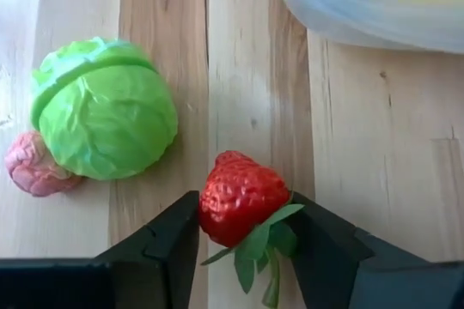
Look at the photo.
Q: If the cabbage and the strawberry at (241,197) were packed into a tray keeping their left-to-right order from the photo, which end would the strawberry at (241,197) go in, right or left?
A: Right
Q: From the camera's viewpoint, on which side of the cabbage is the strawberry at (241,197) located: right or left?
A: Right
